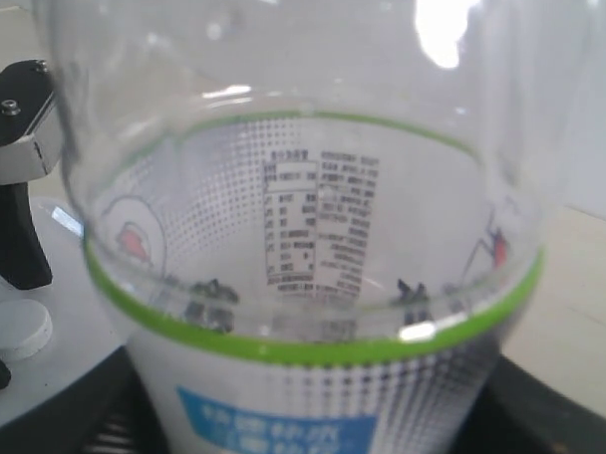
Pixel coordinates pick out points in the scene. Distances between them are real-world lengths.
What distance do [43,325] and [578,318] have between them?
0.362 m

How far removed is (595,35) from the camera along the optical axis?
0.380m

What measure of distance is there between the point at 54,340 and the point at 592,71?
0.444 meters

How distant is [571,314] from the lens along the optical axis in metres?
0.361

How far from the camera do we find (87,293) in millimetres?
349

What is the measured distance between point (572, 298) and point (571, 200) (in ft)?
0.417

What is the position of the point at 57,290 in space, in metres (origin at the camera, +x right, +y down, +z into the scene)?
(-0.173, 0.044, 0.349)

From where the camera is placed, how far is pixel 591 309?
0.368 m

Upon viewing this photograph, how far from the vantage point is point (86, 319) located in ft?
1.089

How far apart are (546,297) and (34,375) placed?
35.0 centimetres

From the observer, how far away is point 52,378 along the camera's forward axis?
295 mm

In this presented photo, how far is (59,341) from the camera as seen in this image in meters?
0.315

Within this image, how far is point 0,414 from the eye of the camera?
0.902ft

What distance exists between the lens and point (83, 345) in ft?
1.032

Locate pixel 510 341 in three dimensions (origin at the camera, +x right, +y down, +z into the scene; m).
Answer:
(0.138, 0.076, 0.335)

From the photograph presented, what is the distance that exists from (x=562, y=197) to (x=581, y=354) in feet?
0.564

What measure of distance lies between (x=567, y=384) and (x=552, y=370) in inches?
0.45

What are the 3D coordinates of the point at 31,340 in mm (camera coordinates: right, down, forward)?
(-165, 69, 303)
